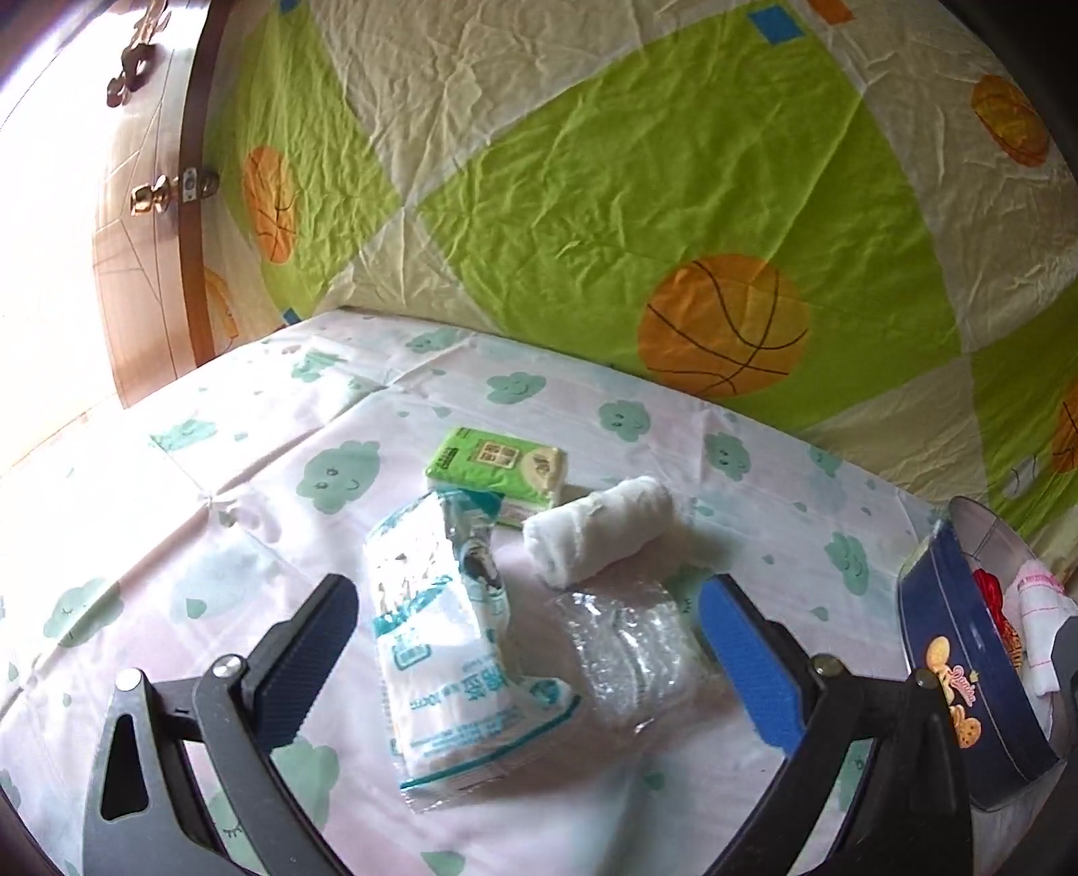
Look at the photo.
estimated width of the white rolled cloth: 3 centimeters
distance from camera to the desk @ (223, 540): 17 centimeters
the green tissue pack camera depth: 21 centimeters
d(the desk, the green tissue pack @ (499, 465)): 16 centimeters
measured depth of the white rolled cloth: 18 centimeters
